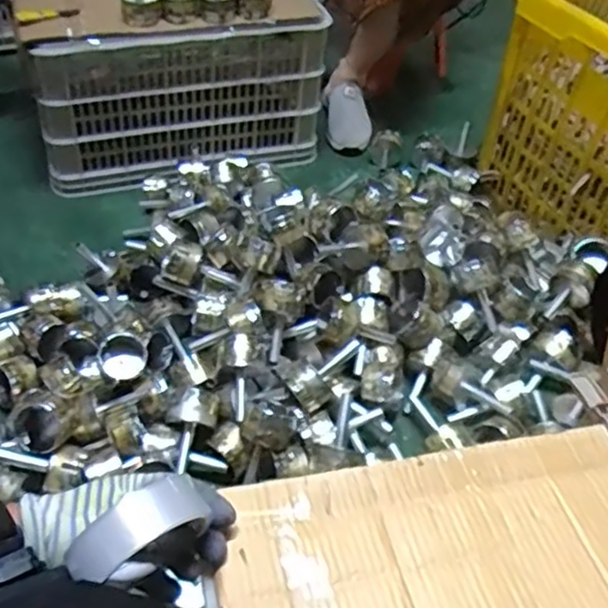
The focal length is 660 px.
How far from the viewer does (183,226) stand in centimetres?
99.2

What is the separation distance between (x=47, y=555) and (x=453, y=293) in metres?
0.716

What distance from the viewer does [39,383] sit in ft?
2.750

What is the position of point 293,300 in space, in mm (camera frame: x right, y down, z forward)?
(-16, -6, 863)

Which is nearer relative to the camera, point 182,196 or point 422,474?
point 422,474

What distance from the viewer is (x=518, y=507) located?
53.2cm

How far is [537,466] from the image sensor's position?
0.556 metres

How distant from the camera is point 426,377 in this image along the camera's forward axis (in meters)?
0.932

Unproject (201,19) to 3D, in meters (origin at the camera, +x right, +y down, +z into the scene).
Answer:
(-0.169, -0.467, 1.047)

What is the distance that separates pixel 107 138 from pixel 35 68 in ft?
0.594

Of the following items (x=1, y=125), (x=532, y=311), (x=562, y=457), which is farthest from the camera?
(x=1, y=125)

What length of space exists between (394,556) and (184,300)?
55.4 centimetres

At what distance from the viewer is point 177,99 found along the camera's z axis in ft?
3.686

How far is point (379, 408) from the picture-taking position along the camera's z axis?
874mm

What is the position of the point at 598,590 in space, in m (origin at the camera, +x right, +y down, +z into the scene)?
(0.207, 0.202, 0.500)

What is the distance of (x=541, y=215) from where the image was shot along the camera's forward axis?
3.792 ft

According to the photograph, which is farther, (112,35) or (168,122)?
(168,122)

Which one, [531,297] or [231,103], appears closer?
[531,297]

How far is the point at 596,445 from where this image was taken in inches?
22.60

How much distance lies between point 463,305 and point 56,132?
2.423 feet

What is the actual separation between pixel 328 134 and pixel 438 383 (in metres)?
0.695

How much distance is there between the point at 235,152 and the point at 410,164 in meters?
0.359

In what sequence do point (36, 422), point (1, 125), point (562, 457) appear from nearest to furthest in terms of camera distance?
point (562, 457) < point (36, 422) < point (1, 125)
